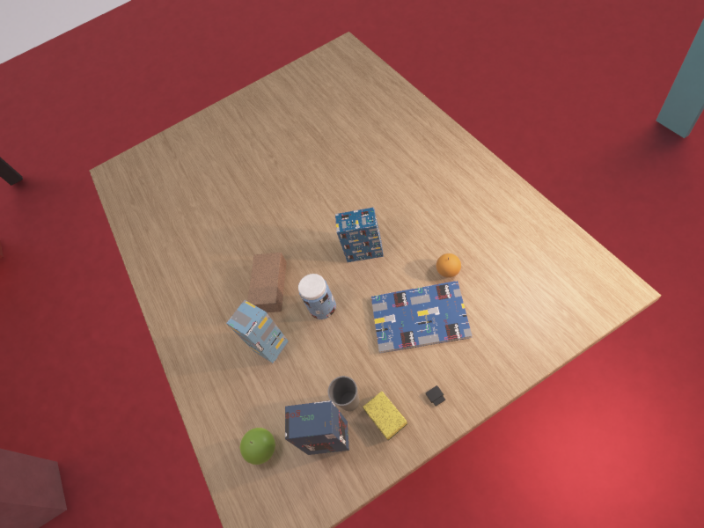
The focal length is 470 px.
So how far away from us is the cup at (344, 392) in this picture? Measure in centimetres.
Answer: 115 cm
How far is the book at (420, 317) located from the box at (258, 331)? Measure in centimetres.
Answer: 41 cm
The cup at (344, 392) is how far from point (437, 311)? Measure in centimetres.
Answer: 31 cm
Tell me which of point (437, 311) and point (296, 143) sits nearer to the lens.
Answer: Point (437, 311)
